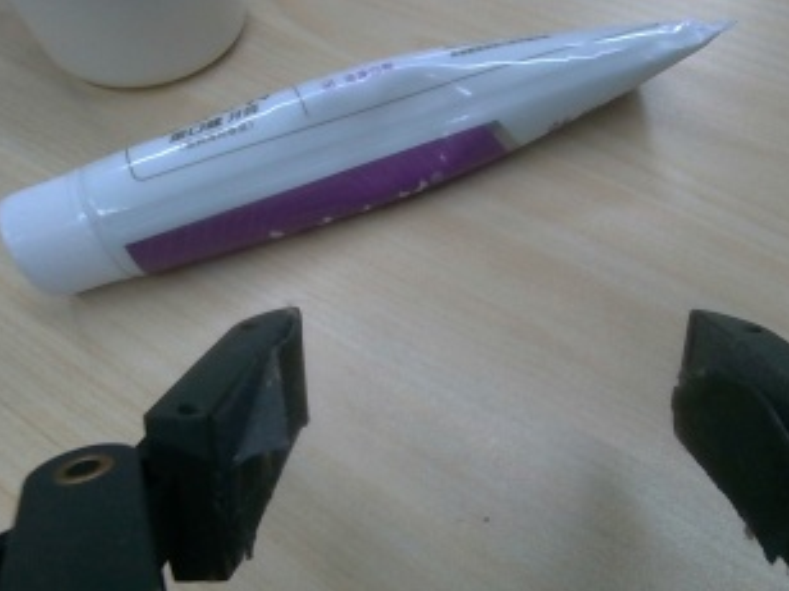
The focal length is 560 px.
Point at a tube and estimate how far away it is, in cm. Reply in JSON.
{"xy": [336, 144], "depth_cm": 14.5}
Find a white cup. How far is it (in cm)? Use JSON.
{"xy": [121, 42], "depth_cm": 17.2}
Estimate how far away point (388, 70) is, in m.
0.147
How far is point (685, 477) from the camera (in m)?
0.124
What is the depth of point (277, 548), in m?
0.117
